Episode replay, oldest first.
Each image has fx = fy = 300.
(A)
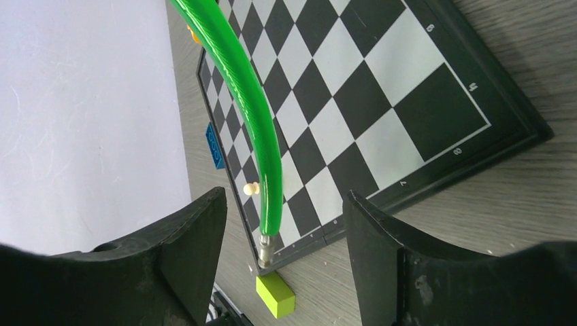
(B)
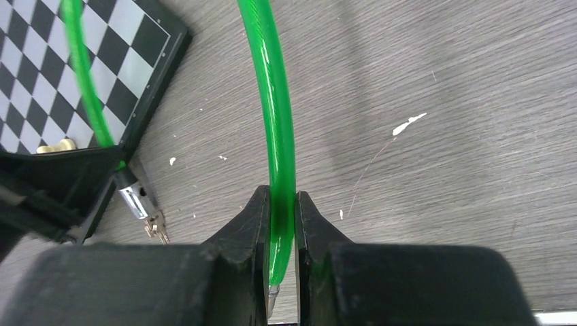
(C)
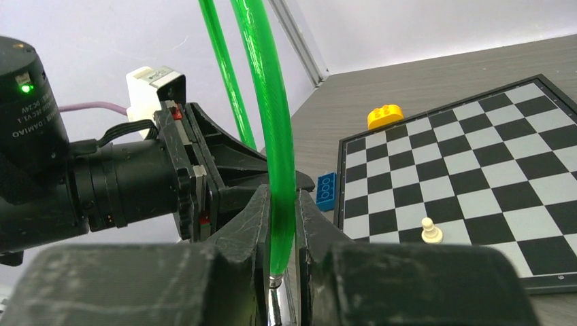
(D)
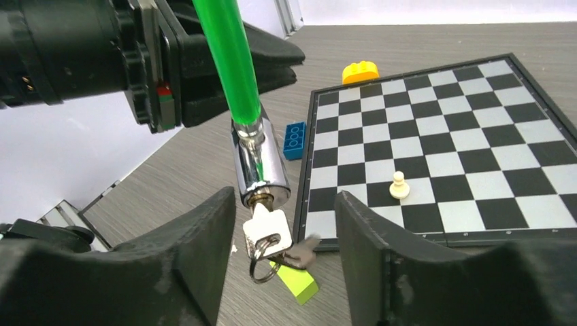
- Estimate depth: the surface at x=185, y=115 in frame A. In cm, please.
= 63.1
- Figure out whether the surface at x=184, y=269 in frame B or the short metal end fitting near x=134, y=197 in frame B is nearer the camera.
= surface at x=184, y=269 in frame B
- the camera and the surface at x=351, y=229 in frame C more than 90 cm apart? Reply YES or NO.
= NO
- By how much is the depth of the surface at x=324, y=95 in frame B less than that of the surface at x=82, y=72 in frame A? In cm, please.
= 40.5
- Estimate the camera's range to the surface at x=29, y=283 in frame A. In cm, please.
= 3.9
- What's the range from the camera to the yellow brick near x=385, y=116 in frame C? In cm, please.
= 51.2
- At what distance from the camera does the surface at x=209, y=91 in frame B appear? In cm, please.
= 27.7
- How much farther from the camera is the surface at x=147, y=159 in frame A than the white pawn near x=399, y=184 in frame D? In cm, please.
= 39.9
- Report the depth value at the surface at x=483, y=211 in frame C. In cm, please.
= 31.6
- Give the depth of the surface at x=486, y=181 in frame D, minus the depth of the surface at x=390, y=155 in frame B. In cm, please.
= 8.7
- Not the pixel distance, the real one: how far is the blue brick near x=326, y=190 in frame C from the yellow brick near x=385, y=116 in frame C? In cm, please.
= 17.1
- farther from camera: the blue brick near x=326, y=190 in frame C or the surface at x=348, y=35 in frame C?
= surface at x=348, y=35 in frame C
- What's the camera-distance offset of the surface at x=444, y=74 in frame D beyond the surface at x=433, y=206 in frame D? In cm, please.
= 14.5
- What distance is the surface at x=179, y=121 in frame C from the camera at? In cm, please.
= 22.4
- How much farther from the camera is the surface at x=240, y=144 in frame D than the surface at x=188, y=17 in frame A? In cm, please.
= 3.0
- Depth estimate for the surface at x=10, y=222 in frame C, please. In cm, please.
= 16.0
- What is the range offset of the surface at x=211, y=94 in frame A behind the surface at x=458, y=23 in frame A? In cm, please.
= 28.3
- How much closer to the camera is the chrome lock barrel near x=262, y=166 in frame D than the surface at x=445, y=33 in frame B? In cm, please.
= 7.7
